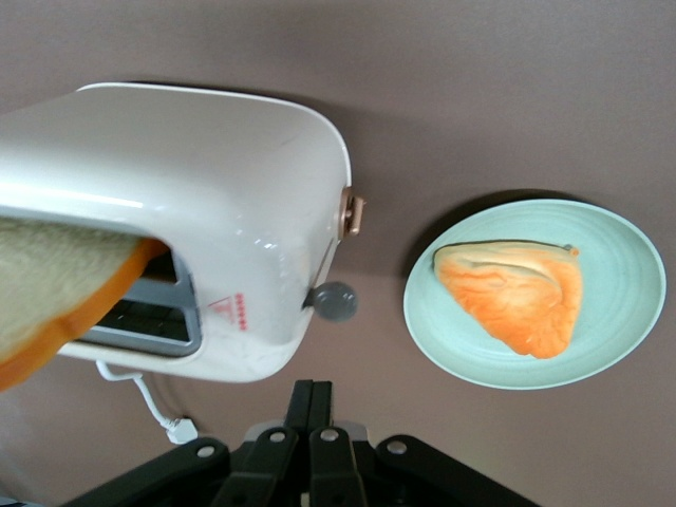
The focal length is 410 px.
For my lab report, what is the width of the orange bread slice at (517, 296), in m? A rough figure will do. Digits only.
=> 0.10
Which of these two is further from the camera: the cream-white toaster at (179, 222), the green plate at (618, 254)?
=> green plate
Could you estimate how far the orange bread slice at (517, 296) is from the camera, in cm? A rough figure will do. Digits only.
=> 31
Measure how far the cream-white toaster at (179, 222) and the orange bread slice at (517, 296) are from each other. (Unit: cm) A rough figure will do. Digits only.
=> 25
